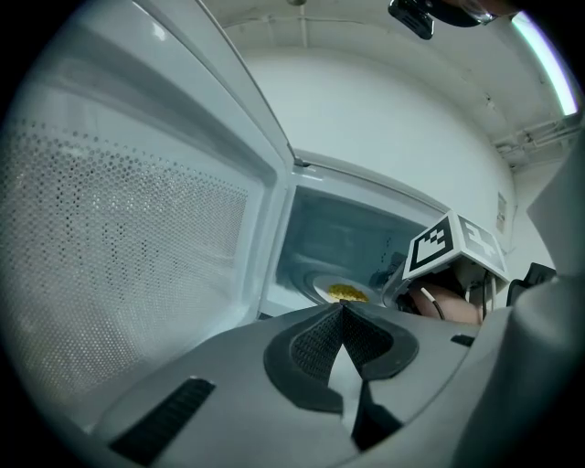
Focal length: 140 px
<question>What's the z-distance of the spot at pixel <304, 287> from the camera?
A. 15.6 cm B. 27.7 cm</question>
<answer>B. 27.7 cm</answer>
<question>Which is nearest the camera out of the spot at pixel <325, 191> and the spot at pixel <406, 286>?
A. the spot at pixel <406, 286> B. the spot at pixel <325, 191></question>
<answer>A. the spot at pixel <406, 286></answer>
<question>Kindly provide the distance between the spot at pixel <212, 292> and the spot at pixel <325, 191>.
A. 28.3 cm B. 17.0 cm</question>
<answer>B. 17.0 cm</answer>
